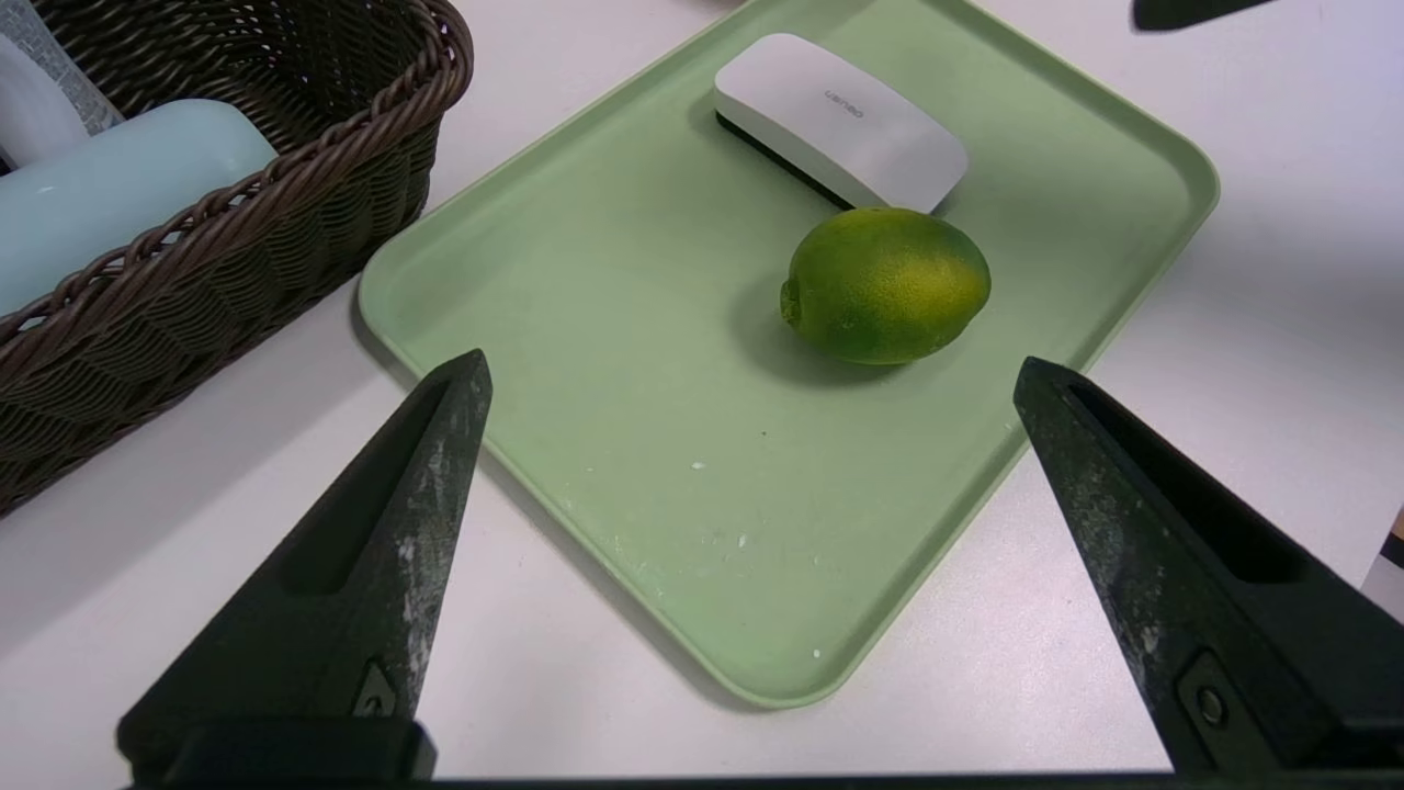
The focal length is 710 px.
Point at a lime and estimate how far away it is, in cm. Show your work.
Pixel: (884, 292)
Edges: (794, 257), (973, 316)
Apparent size = √((973 − 794)² + (316 − 257)²) = 188 px
Physical size ≈ 7.6 cm
Depth = focal length × physical size / apparent size = 710 × 7.6 / 188 = 28.7 cm
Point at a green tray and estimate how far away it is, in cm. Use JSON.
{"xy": [768, 475], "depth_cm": 29.6}
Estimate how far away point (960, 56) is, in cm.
41.3
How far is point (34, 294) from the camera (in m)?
0.232
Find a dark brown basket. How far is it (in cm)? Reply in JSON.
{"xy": [343, 72], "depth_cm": 32.5}
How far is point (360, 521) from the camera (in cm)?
8.2
